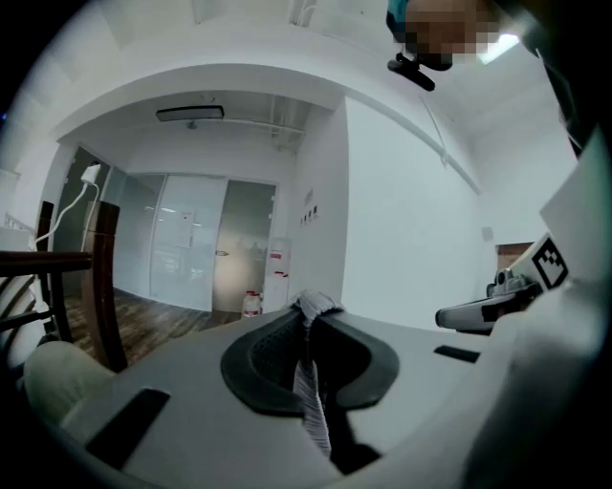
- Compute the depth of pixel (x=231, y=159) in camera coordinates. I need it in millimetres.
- About 2242 mm.
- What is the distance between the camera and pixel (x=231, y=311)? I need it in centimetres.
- About 214.3 cm.
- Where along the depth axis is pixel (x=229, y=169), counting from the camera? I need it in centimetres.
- About 222.5 cm.
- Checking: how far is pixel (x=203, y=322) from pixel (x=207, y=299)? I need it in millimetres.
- About 475 mm.
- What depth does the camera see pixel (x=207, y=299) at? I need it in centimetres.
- About 204.5 cm.
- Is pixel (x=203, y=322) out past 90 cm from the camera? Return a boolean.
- True
